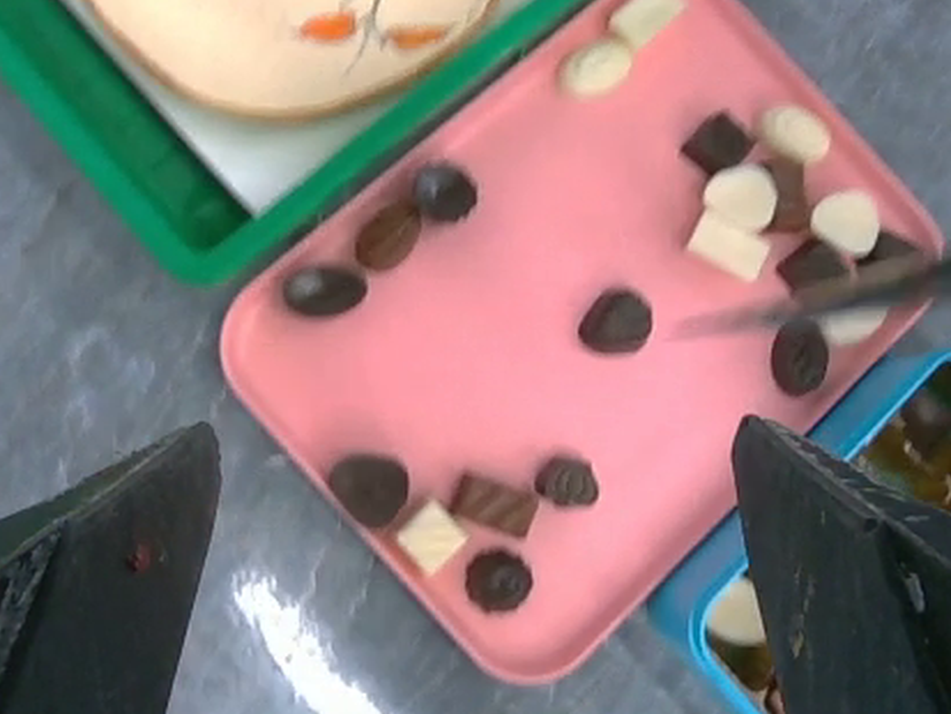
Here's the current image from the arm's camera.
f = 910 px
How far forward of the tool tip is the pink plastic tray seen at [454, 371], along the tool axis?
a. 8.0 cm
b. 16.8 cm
b
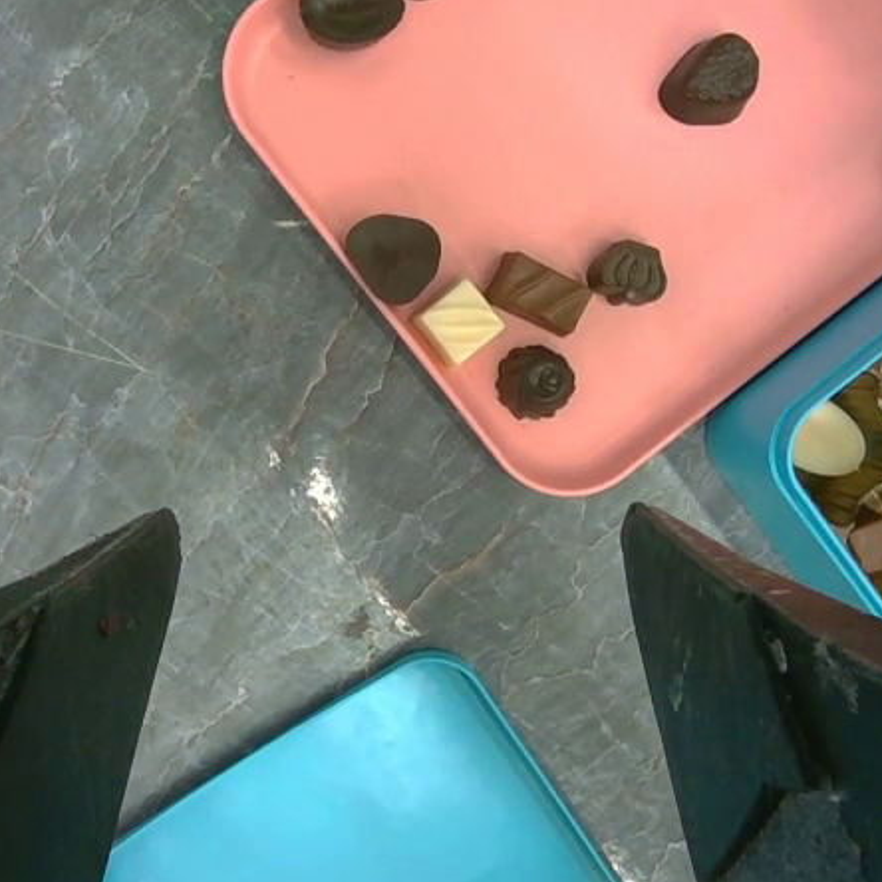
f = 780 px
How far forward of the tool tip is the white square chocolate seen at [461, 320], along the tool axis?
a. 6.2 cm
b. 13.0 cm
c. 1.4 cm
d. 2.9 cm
b
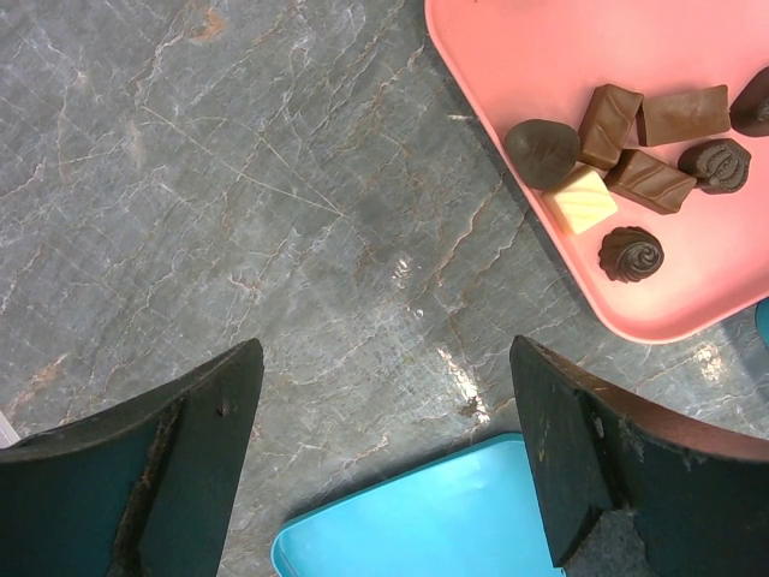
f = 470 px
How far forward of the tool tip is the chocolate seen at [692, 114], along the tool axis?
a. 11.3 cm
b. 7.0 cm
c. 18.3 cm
a
